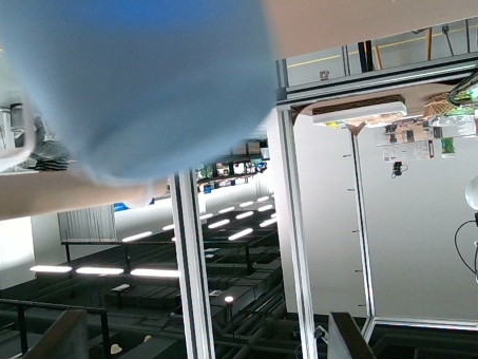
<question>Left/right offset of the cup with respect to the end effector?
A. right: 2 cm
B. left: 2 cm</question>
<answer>B. left: 2 cm</answer>
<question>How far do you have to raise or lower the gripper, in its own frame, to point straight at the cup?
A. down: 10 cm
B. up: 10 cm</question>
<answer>B. up: 10 cm</answer>
